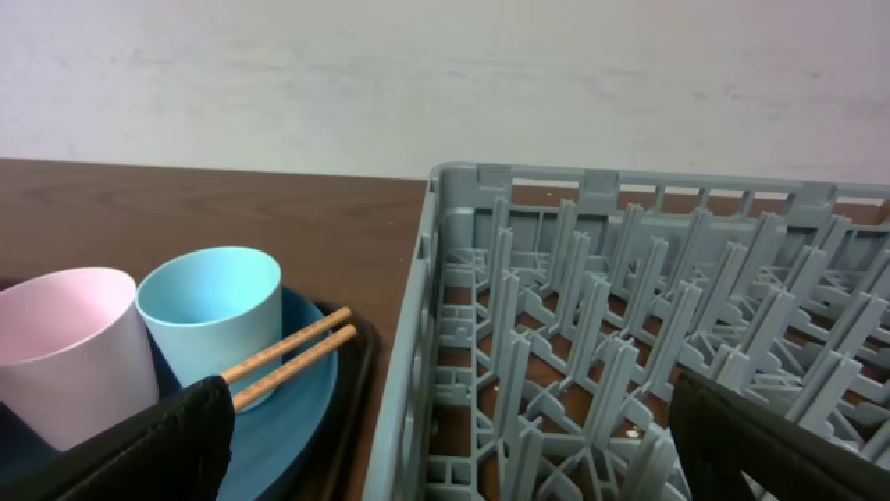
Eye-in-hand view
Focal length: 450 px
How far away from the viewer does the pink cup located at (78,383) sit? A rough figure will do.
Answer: 22 cm.
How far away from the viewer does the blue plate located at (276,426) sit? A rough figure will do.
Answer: 27 cm.
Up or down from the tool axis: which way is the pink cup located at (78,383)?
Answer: Go down.
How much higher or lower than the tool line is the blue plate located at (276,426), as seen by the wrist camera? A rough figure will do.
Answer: Offset is 14 cm down.
